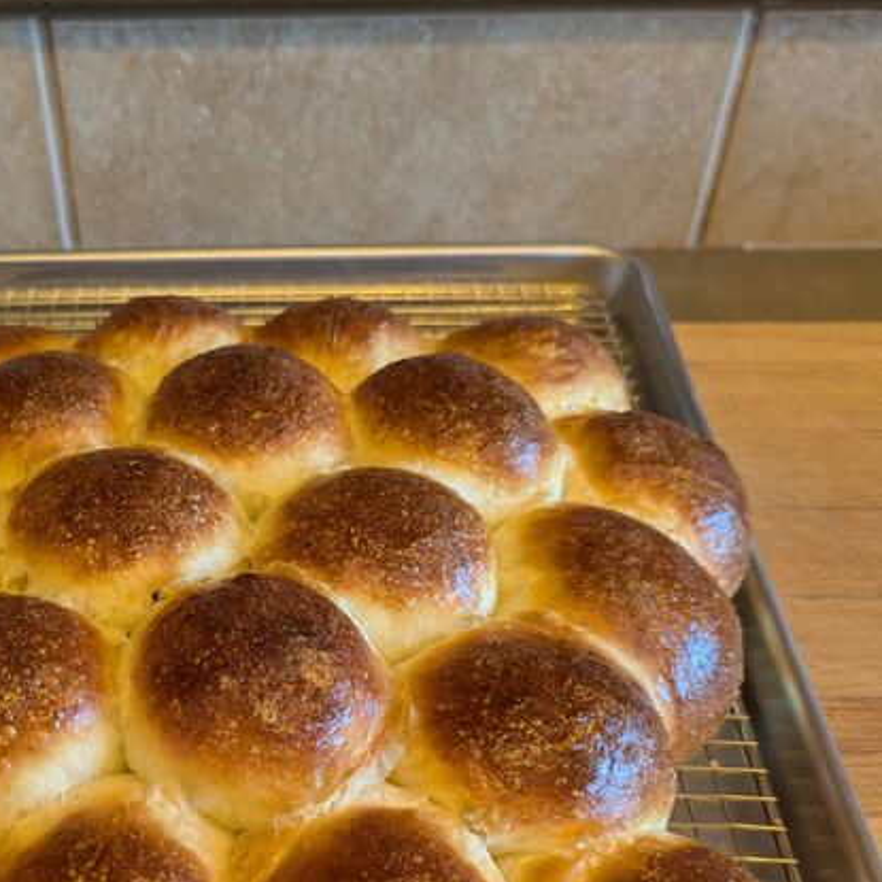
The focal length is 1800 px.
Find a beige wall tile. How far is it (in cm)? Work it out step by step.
Location: (392, 126)
Edge pixels: (73, 132), (717, 113)
Span in pixels = sqrt((717 - 73)^2 + (132 - 113)^2) = 644 px
Real span ≈ 27.7 cm
Depth = focal length * real span / span in pixels = 1800 * 27.7 / 644 = 77.4 cm
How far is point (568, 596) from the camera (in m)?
0.519
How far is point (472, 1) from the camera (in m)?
0.720
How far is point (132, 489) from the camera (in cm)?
52.0
